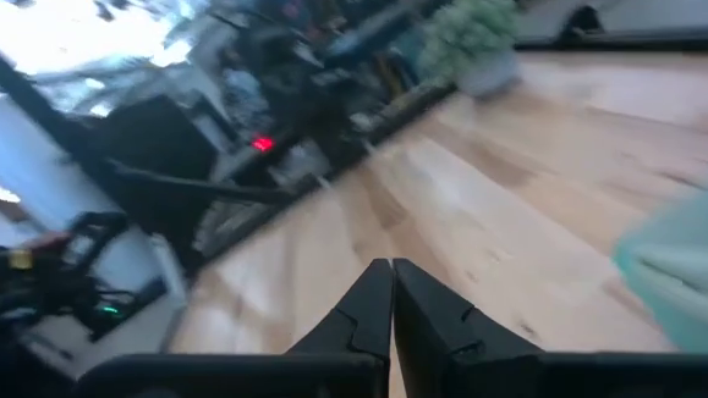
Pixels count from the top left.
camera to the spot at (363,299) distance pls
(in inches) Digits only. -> 3.1
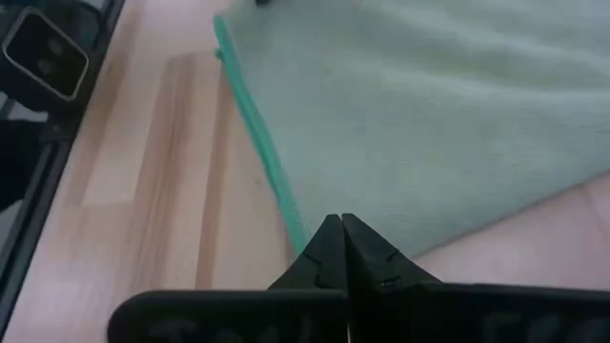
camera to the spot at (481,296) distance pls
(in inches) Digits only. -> 1.4
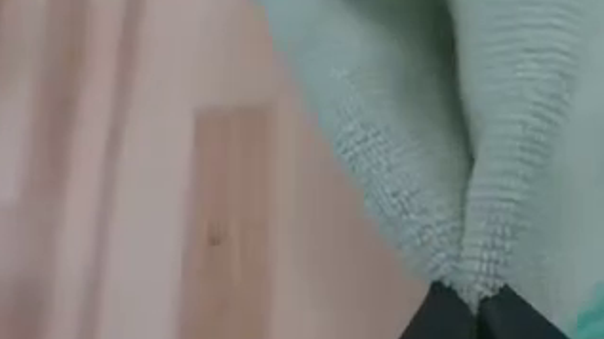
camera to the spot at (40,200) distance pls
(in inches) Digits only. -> 11.6
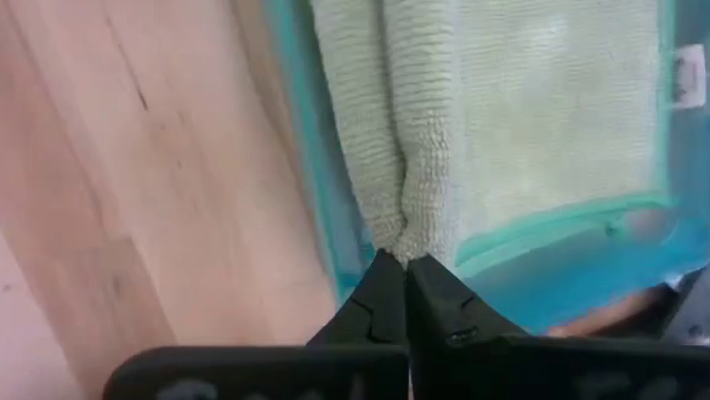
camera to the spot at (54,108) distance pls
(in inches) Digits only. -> 5.9
